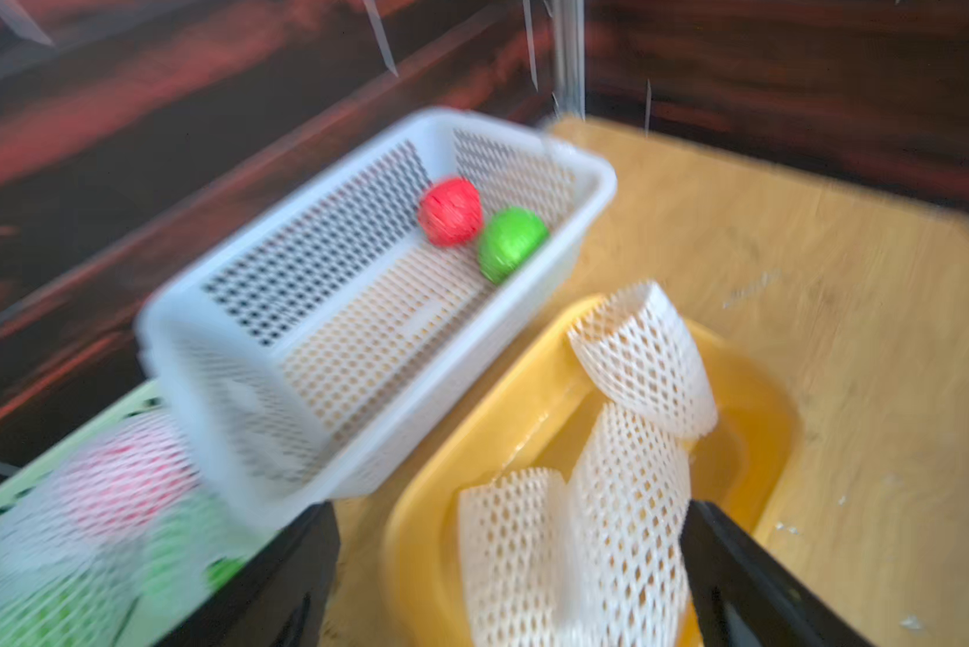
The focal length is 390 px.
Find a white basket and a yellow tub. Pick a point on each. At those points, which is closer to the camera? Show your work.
White basket: pixel (327, 332), depth ~ 40.2 cm
Yellow tub: pixel (529, 426), depth ~ 30.4 cm
Compare the depths: 30.4 < 40.2
Closer to the camera: yellow tub
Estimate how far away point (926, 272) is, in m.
0.336
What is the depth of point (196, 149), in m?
0.308
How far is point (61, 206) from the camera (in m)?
0.266
